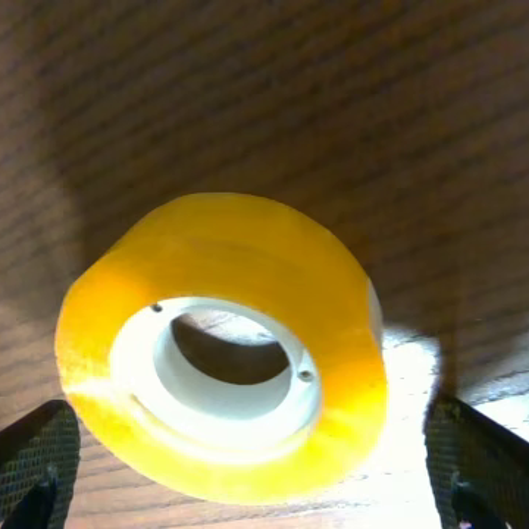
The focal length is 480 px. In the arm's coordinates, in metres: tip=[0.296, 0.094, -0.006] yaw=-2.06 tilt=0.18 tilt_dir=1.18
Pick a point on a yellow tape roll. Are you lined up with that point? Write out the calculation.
Yellow tape roll: at (229, 346)
Where the gripper would land: (246, 437)
Offset right in the picture: about -0.006 m
Offset up in the picture: about 0.015 m
Picture right, in the arm's axes = (cos(yaw), sin(yaw)) = (cos(-2.06), sin(-2.06)) = (-0.470, -0.883)
Picture up, in the arm's axes = (-sin(yaw), cos(yaw)) = (0.883, -0.470)
Move = offset right * picture right + offset up * picture up = -0.006 * (-0.470, -0.883) + 0.015 * (0.883, -0.470) = (0.016, -0.002) m
Goal = tip + move = (0.296, 0.094) + (0.016, -0.002) = (0.312, 0.092) m
Length of the move = sqrt(0.016^2 + (-0.002)^2) = 0.016 m
Lined up (within 0.02 m)? 0.016 < 0.02, so yes
